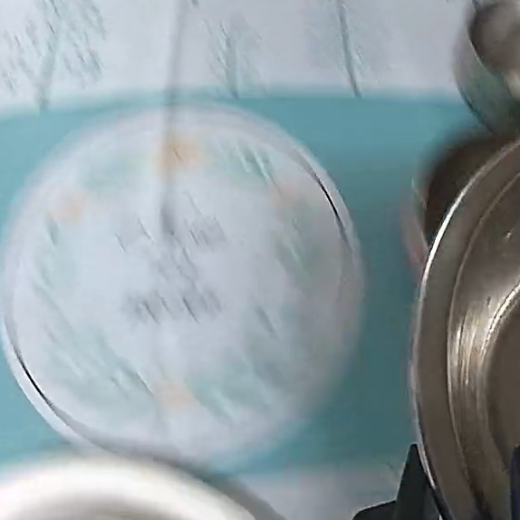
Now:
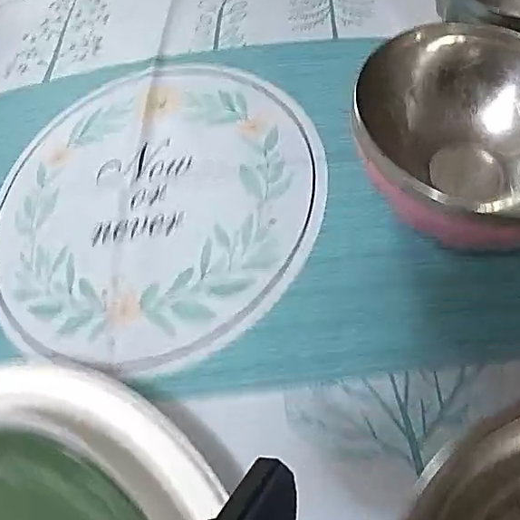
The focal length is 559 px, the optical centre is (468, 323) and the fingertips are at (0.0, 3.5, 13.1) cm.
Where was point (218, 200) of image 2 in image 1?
[256, 279]
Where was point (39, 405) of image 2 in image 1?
[116, 505]
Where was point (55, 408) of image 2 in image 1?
[134, 508]
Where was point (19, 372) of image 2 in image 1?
[83, 469]
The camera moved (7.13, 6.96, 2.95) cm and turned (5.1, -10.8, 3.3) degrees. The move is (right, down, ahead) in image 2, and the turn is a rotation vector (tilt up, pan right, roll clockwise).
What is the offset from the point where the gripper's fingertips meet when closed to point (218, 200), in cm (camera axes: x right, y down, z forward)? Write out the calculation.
In image 1: (256, 279)
Lens distortion: too large to triangulate
Estimated depth ≈ 25.9 cm
Right of the camera ≈ -12.7 cm
Down from the camera ≈ -6.2 cm
Offset = (right, down, depth) − fingertips = (-12.7, -6.2, 25.9) − (0.0, 3.5, 13.1) = (-12.7, -9.7, 12.8) cm
Is that point where the fingertips would close? no
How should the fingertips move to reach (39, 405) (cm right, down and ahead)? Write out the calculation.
In image 1: (116, 505)
Lens distortion: too large to triangulate
Estimated depth ≈ 18.5 cm
Right of the camera ≈ -18.4 cm
Down from the camera ≈ 3.5 cm
Offset = (right, down, depth) − fingertips = (-18.4, 3.5, 18.5) − (0.0, 3.5, 13.1) = (-18.4, 0.0, 5.4) cm
Is that point where the fingertips would close? no
